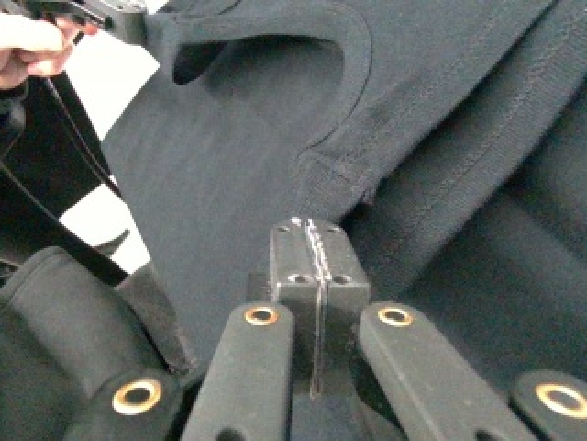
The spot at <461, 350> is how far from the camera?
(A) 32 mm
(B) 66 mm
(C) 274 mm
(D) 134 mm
(D)
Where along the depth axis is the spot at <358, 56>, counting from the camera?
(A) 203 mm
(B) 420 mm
(A)
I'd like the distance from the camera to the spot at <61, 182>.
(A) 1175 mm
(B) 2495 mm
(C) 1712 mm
(A)
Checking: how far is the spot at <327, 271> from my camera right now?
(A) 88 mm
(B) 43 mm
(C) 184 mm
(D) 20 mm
(A)
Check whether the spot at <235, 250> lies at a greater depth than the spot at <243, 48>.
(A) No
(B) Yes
(A)
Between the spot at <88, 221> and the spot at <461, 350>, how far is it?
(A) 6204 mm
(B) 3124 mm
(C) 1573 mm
(C)
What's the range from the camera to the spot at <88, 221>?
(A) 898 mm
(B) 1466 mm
(B)
